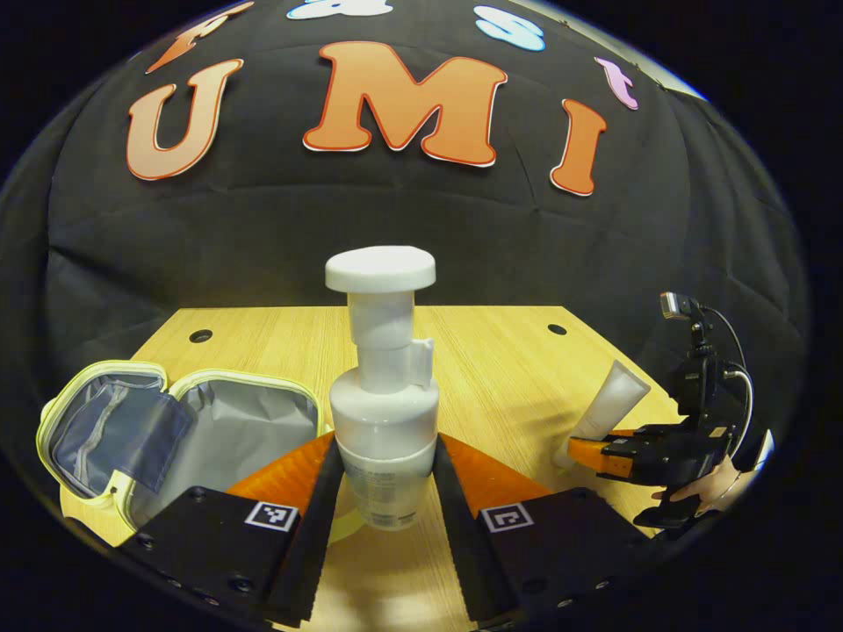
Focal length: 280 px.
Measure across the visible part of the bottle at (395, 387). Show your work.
Actual size ≈ 4.3 cm
Opposite edges: (330, 389), (437, 386)
Size in the image = √((437 − 330)² + (389 − 386)²) = 107 px
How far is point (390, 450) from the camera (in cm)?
10.1
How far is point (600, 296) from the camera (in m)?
0.788
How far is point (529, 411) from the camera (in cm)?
40.0
